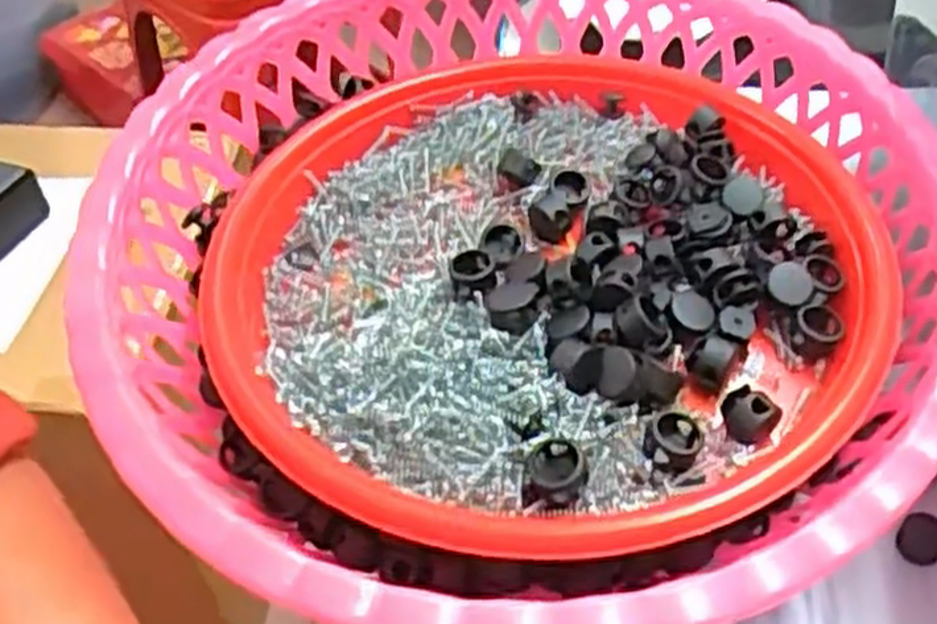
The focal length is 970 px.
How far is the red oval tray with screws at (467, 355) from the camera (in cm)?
36.2
